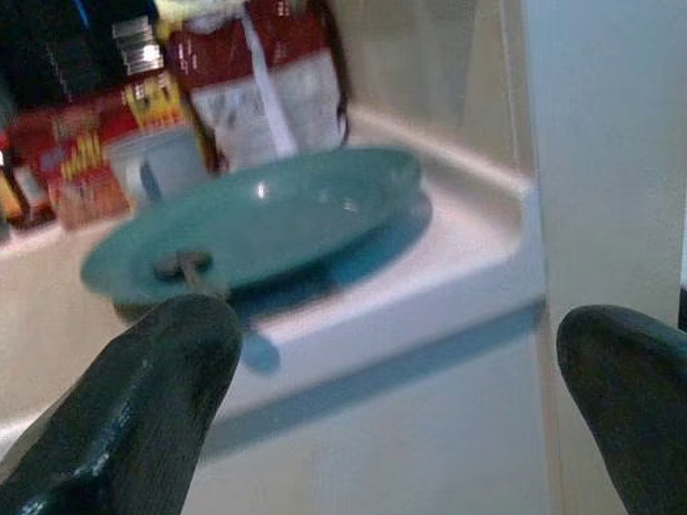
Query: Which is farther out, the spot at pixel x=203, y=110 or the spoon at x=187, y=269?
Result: spot at pixel x=203, y=110
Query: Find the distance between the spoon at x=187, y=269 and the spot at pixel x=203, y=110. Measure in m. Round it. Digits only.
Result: 0.27
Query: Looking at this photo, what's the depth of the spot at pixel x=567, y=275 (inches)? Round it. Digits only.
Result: 12
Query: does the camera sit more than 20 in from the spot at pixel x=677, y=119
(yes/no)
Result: no
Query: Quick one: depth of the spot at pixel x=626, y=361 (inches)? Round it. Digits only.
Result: 3
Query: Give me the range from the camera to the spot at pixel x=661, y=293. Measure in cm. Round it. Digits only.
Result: 33
